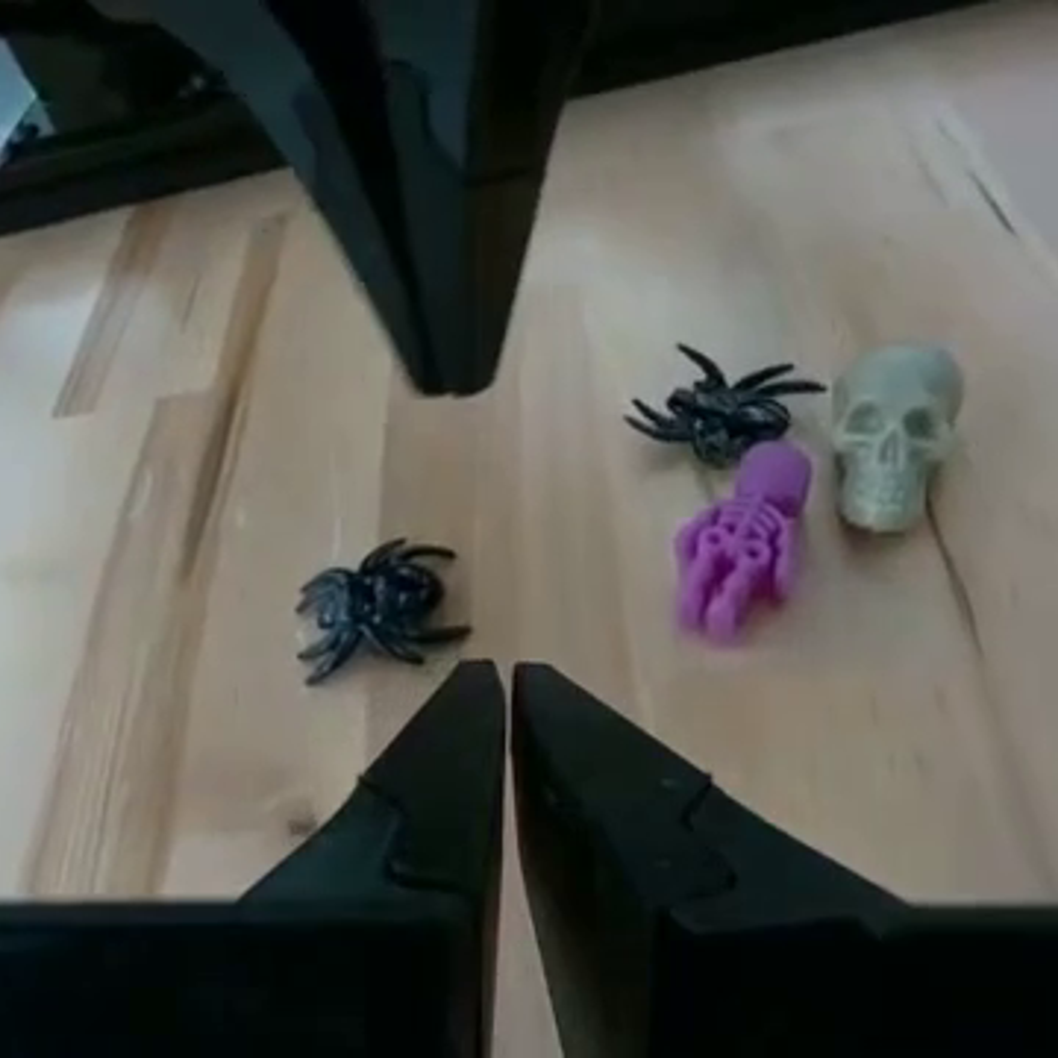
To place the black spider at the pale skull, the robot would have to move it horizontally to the right in the image.
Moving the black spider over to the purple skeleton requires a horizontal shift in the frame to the right.
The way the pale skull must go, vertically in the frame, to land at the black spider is down.
